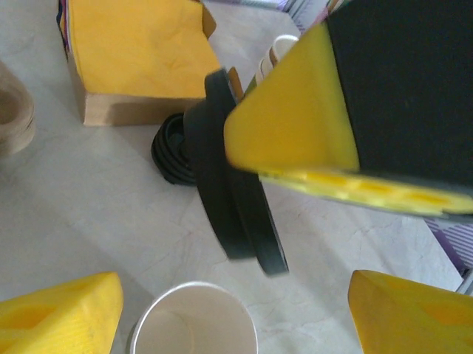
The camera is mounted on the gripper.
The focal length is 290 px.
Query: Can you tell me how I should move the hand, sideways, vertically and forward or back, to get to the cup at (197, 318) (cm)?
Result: 3.3 cm left, 16.6 cm down, 11.8 cm forward
